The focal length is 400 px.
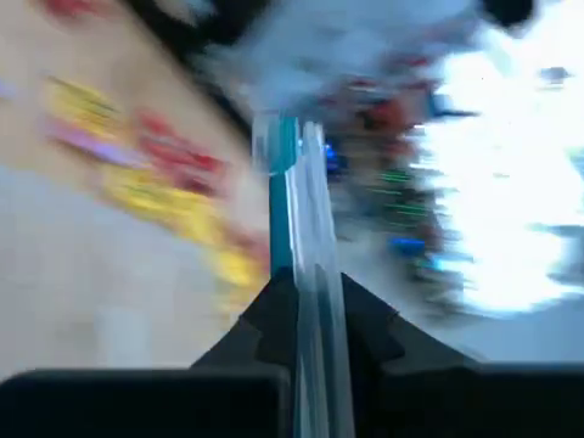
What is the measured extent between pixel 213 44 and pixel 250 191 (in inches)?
9.79

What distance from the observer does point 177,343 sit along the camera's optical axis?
36.5cm

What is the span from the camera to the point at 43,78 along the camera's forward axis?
329mm

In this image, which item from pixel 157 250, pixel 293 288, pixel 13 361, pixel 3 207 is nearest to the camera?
pixel 293 288

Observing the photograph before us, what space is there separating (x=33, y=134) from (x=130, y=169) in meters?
0.110

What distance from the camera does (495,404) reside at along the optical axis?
3.6 centimetres

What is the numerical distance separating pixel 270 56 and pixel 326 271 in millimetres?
1227

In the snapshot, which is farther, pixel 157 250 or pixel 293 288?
pixel 157 250

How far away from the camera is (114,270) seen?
0.327m

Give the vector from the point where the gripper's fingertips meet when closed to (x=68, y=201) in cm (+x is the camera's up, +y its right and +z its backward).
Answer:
(3.2, -18.4, -19.8)

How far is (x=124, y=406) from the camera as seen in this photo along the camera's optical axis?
0.109 feet

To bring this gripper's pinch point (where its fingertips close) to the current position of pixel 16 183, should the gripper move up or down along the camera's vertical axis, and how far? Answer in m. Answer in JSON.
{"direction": "up", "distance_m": 0.044}

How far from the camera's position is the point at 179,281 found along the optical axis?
1.331ft

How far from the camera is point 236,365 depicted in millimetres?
57

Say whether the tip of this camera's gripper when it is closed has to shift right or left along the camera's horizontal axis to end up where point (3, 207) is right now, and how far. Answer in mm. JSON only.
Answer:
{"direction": "left", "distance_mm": 198}

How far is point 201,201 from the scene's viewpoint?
0.518 metres

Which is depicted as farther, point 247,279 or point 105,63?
point 247,279

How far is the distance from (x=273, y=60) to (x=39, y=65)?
96.3cm

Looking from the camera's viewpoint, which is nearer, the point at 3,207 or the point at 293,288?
the point at 293,288

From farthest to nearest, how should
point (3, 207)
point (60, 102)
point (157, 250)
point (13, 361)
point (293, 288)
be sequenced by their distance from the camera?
point (157, 250), point (60, 102), point (3, 207), point (13, 361), point (293, 288)

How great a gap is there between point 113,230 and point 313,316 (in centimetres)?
30.3

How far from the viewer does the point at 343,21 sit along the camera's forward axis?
1.178m

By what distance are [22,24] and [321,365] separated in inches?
15.71

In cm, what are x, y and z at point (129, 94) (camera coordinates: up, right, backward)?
(14.7, -19.1, -45.3)

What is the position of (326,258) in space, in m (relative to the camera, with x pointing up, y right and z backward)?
(-0.009, 0.008, -0.096)

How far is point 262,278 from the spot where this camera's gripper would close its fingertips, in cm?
50.0

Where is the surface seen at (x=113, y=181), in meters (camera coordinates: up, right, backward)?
(0.036, -0.171, -0.369)
